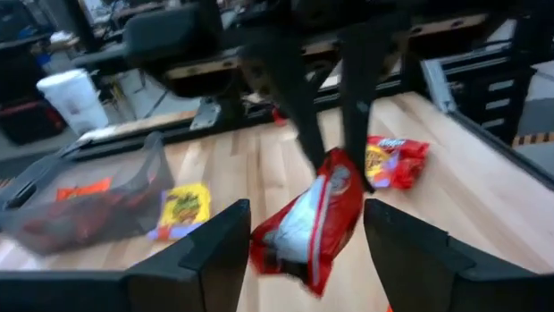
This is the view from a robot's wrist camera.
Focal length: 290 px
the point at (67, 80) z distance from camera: 307 centimetres.
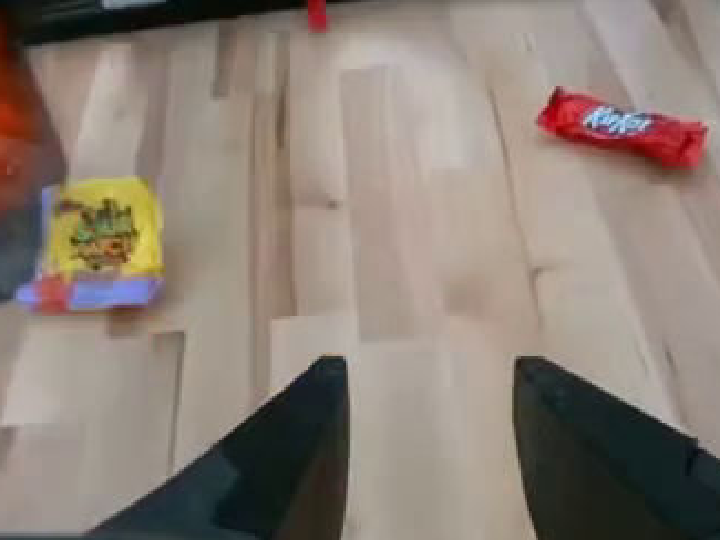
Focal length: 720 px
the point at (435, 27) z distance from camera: 50 centimetres.
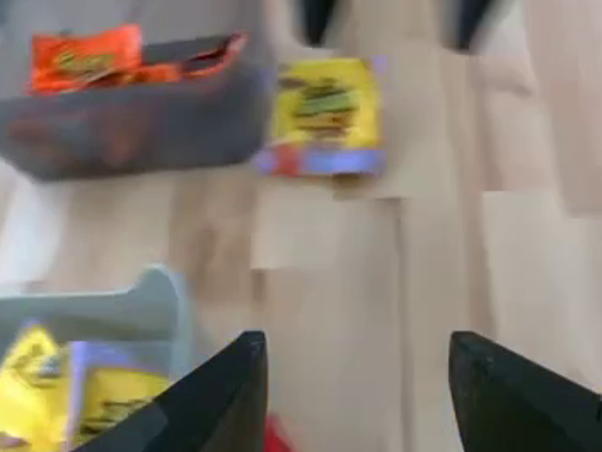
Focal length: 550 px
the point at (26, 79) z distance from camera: 40 centimetres.
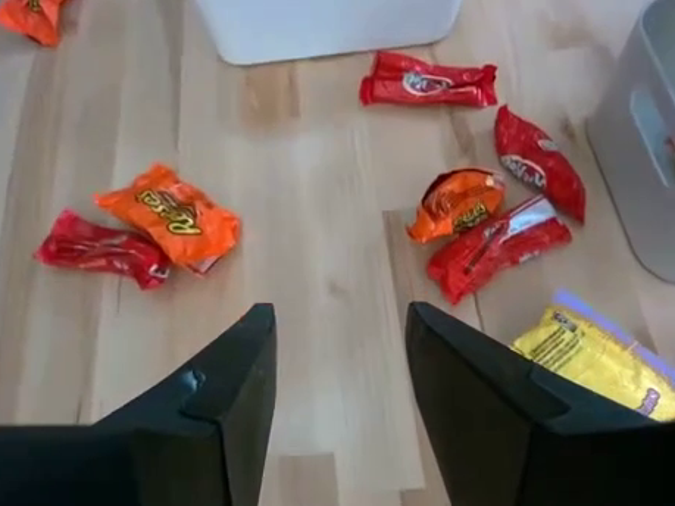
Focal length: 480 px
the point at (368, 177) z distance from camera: 31 centimetres.
